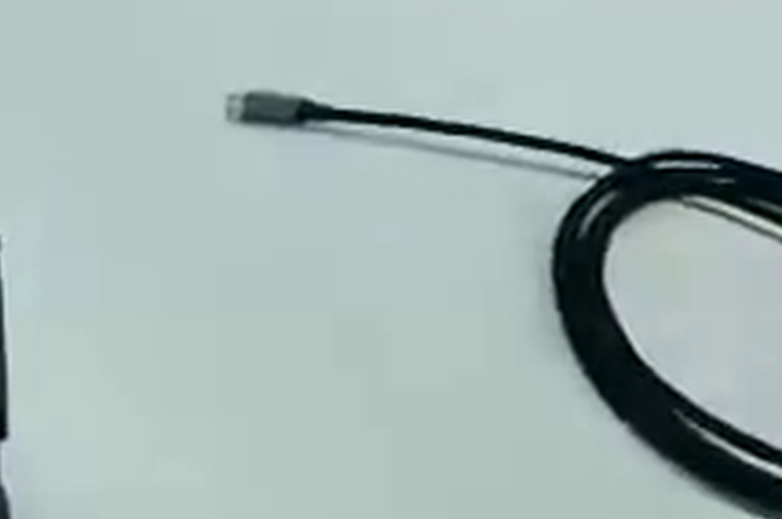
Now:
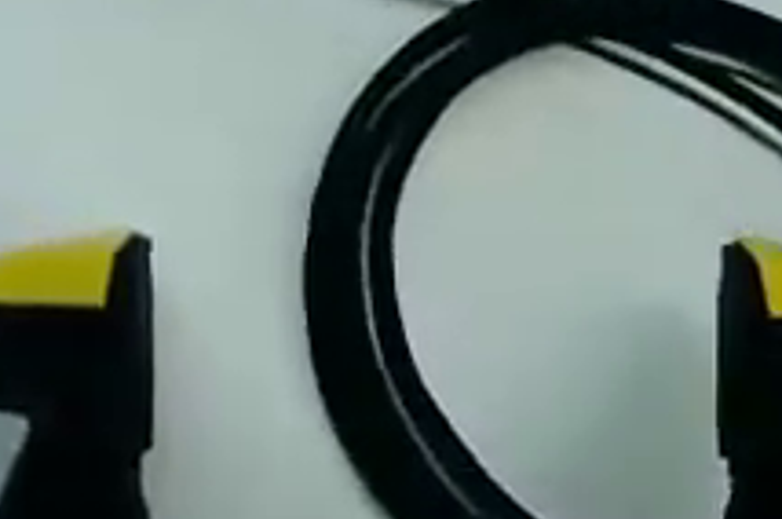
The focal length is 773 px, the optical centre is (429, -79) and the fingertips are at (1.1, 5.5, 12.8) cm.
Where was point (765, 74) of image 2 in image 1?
out of view
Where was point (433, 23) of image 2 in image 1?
[592, 185]
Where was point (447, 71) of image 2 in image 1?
[608, 213]
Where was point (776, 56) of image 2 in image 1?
out of view
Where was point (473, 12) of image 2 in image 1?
[612, 179]
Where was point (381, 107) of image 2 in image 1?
[583, 229]
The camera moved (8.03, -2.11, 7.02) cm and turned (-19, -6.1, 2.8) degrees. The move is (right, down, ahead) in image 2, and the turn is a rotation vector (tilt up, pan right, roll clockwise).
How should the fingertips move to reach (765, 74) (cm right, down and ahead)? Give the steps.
Match in image 1: out of view, so can't triangulate
Estimated depth ≈ 18.1 cm
Right of the camera ≈ 8.5 cm
Down from the camera ≈ 3.9 cm
Offset = (right, down, depth) - fingertips = (8.5, 3.9, 18.1) - (1.1, 5.5, 12.8) = (7.4, -1.6, 5.3) cm
Is that point where the fingertips would close? no
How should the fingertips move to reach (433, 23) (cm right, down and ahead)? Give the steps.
Match in image 1: (592, 185)
Lens distortion: noticeable, but triangulation still works here
With the camera's turn undone = (592, 185) rotated by (19, 6.1, -2.8) degrees = (676, -87)
Disparity in x = 676 - 433 = 243 px
Pixels from centre = 676 - 429 = 247 px
Depth = (focal length · move right - pixels from centre · move ahead) / disparity = (773 · 8.03 - 247 · 7.02) / 243 = (6207.19 - 1733.94) / 243 = 4473.25 / 243 = 18.4 cm
Right of the camera = (x - centre x) · depth / focal length = (433 - 429) · 18.4 / 773 = 0.1 cm
Down from the camera = (y - centre y) · depth / focal length = (23 - (-79)) · 18.4 / 773 = 2.4 cm
Offset = (right, down, depth) - fingertips = (0.1, 2.4, 18.4) - (1.1, 5.5, 12.8) = (-1.0, -3.1, 5.6) cm
Is that point where the fingertips would close? no
